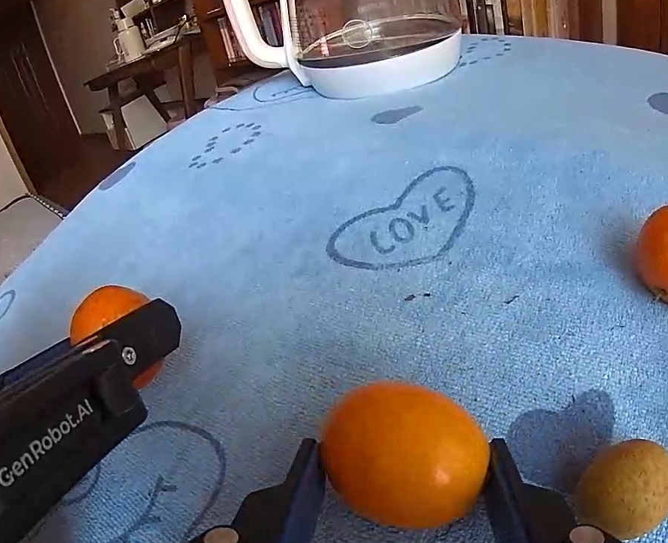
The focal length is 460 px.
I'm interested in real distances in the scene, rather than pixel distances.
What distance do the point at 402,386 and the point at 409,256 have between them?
0.299 feet

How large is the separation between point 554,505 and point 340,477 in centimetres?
5.1

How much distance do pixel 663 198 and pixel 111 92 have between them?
3.165 meters

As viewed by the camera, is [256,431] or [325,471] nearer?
[325,471]

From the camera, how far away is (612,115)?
0.250 m

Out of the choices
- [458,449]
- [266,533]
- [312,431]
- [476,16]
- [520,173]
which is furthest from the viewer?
[476,16]

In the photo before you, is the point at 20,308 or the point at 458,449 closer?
the point at 458,449

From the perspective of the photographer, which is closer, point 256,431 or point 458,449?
point 458,449

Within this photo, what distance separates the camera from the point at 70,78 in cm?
377.2

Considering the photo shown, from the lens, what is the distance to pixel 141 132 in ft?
9.466

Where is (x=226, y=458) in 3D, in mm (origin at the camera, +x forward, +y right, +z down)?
(144, -38, 62)

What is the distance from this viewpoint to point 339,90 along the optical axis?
37.0 cm

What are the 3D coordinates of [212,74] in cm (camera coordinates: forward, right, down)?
(207.8, -61.6, -97.9)

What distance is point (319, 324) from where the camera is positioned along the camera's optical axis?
17.9 cm

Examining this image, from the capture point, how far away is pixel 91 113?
3886 mm

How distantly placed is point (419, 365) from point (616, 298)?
79 millimetres

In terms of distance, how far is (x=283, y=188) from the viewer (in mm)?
268

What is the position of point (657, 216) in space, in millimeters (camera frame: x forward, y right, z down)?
(133, 112, -24)

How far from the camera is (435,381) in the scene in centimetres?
14.5

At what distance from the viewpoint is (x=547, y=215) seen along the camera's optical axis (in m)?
0.191

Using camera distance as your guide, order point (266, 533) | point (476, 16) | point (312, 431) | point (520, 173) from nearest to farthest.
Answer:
point (266, 533) → point (312, 431) → point (520, 173) → point (476, 16)

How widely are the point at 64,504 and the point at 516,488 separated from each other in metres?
0.166

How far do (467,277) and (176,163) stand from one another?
0.257 metres
